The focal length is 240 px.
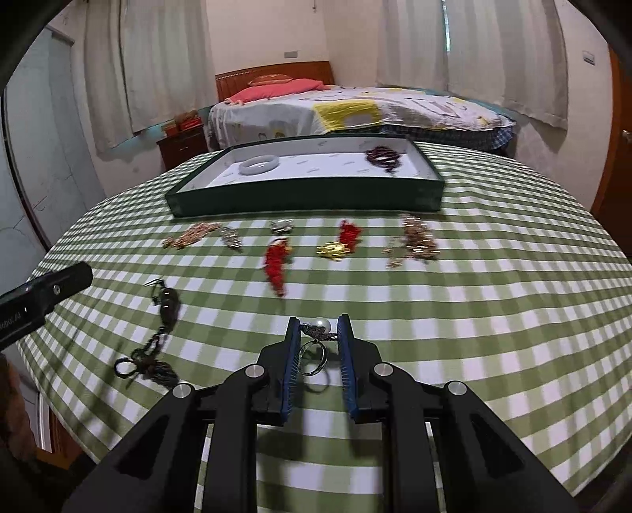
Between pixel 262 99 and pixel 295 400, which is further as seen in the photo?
pixel 262 99

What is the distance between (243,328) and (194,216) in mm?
197

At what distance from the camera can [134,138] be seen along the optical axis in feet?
5.433

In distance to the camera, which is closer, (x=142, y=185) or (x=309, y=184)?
(x=309, y=184)

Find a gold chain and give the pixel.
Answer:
(192,235)

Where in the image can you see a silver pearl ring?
(316, 336)

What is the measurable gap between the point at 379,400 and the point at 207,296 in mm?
149

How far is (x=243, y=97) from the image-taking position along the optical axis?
67.17 inches

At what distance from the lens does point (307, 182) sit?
225 mm

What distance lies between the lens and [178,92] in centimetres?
160.4

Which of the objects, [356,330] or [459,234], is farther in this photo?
[459,234]

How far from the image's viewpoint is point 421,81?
1.375 m

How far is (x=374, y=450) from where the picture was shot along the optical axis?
0.282 ft

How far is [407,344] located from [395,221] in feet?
0.422

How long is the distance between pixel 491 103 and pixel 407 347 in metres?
1.768

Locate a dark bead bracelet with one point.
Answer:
(384,157)

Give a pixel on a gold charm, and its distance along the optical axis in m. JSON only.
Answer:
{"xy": [334, 249], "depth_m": 0.190}

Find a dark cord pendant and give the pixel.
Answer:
(168, 306)

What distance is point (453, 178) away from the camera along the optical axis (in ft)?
0.964

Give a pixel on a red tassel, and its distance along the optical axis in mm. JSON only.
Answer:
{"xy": [277, 263], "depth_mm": 178}

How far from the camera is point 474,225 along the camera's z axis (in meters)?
0.209

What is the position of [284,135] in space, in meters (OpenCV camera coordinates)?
(-0.117, -0.433, 0.724)

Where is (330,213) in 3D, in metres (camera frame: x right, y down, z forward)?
(0.012, -0.052, 0.241)
